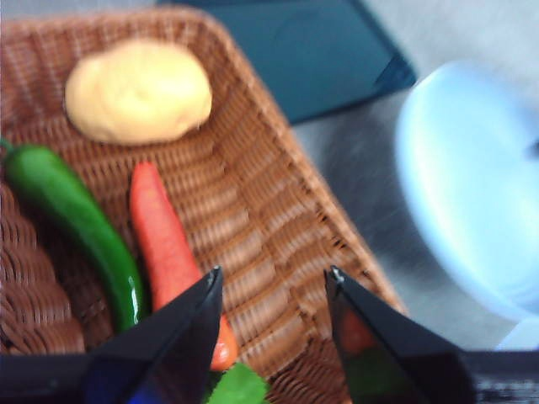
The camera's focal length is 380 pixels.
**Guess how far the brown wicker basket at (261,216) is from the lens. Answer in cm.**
About 28.7 centimeters from the camera.

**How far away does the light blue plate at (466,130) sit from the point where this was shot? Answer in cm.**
The camera is 38.7 centimeters from the light blue plate.

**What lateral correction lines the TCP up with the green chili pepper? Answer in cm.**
13.5 centimeters left to line up with the green chili pepper.

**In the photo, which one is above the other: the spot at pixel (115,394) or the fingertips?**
The fingertips appear above the spot at pixel (115,394) in the photo.

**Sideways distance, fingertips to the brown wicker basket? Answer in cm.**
Close to 1.2 centimeters left.

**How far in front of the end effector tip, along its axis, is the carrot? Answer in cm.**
About 9.1 centimeters.

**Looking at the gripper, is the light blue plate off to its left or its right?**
Right, I think.

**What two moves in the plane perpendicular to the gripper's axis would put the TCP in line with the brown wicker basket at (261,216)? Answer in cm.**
To line the gripper up with the brown wicker basket at (261,216) in its own frame, it should move 1.2 centimeters left and 3.9 centimeters down.

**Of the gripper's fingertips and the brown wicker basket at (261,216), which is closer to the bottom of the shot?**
The gripper's fingertips are nearer the bottom of the shot than the brown wicker basket at (261,216).

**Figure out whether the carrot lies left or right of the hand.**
Left, as far as I can tell.

